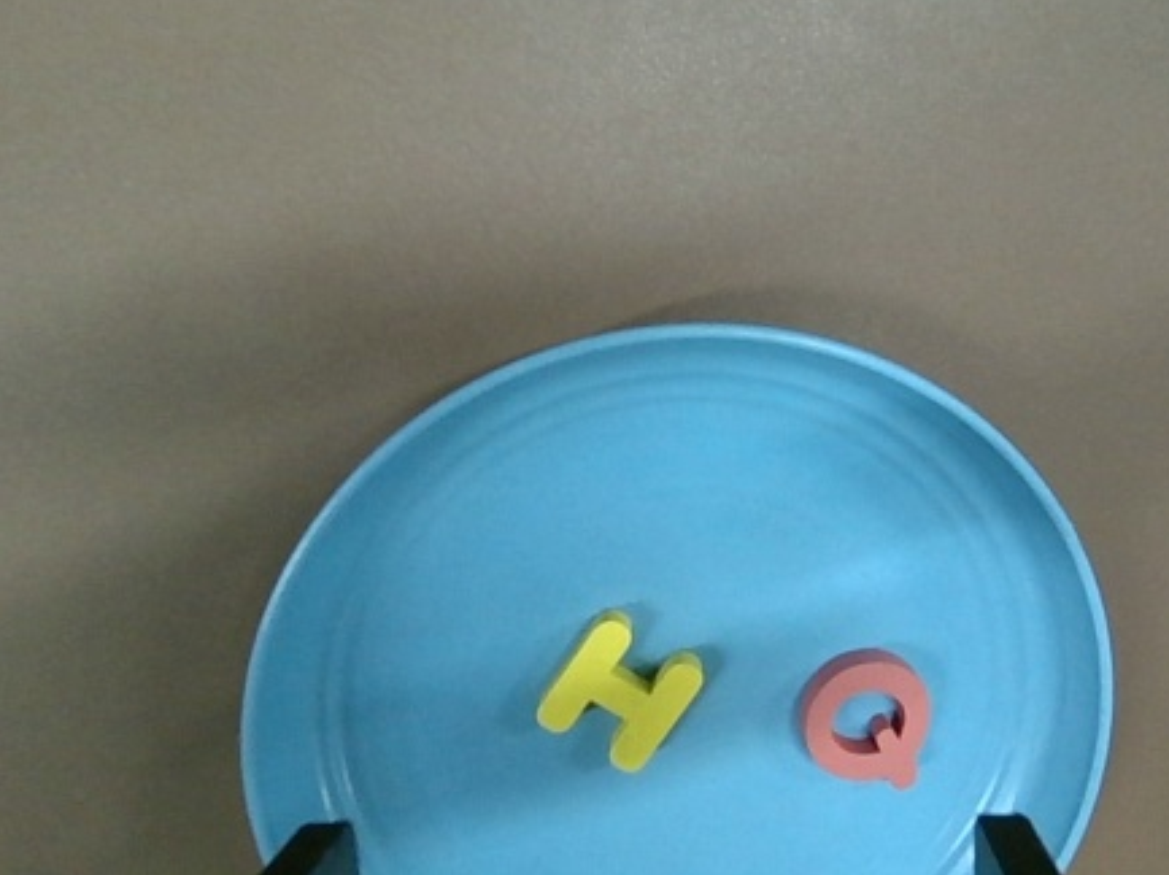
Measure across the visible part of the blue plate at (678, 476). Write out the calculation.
True size ≈ 19.5 cm
Opposite edges: (244, 708), (1110, 708)
Size in the image = 1110 − 244 = 866 px
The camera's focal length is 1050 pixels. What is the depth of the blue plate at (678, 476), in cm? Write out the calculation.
Depth = focal length × true size ÷ size in the image = 1050 × 19.5 ÷ 866 = 23.6 cm
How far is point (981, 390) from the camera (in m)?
0.249
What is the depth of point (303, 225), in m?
0.220
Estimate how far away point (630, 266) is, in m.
0.231
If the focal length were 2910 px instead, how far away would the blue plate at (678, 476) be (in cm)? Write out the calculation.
Depth = focal length × true size ÷ size in the image = 2910 × 19.5 ÷ 866 = 65.5 cm
